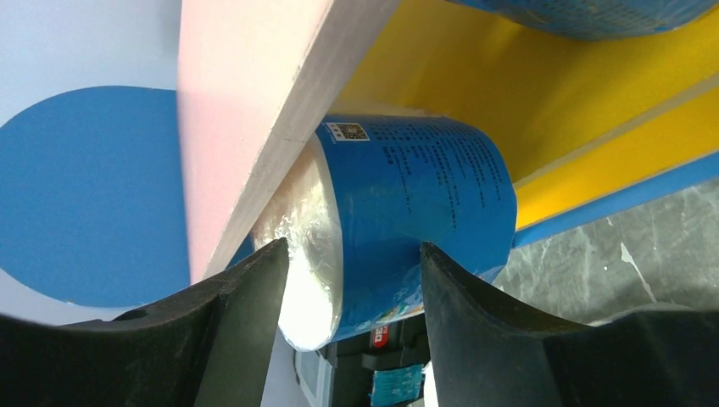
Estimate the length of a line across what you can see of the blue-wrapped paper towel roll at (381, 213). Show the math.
Real span ~ 9.1 cm
Opposite edges: (347, 115), (416, 314)
Span in pixels = sqrt((416 - 347)**2 + (314 - 115)**2) = 211 px
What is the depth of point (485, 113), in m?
0.20
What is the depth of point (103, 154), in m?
0.30
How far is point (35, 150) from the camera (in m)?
0.28
